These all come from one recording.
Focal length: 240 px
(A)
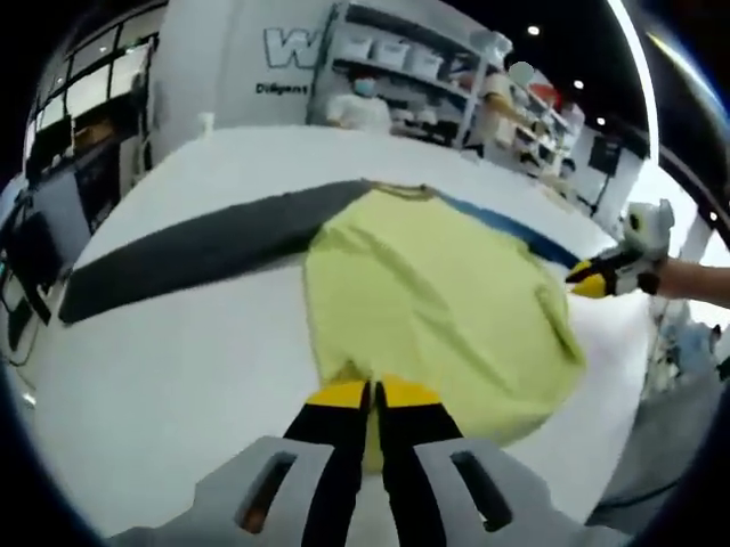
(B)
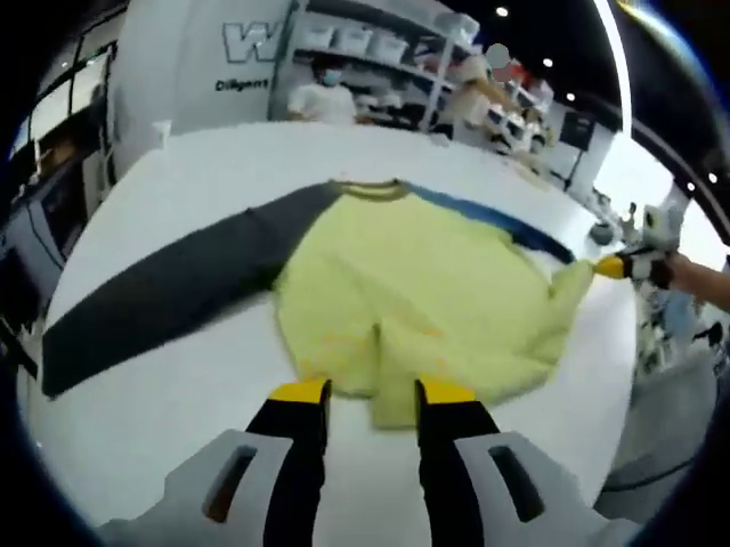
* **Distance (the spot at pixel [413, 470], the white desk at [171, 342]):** 23.7 cm
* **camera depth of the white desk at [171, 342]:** 16.2 cm
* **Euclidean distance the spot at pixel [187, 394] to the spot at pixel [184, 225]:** 27.1 cm
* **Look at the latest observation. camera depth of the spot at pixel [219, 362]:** 16.9 cm
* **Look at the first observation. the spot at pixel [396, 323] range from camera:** 17.4 cm
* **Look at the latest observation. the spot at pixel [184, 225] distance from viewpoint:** 28.8 cm
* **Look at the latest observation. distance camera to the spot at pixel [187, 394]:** 13.6 cm
